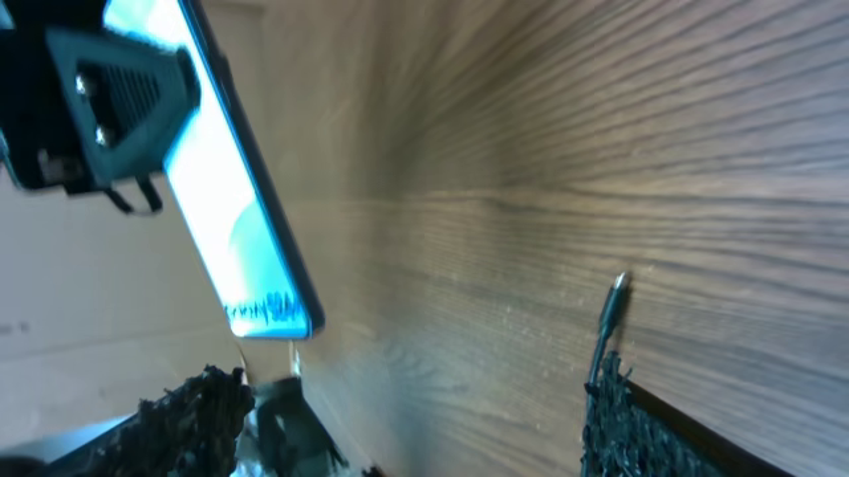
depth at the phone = 16 cm
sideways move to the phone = Left: 8 cm
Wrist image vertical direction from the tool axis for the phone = Up
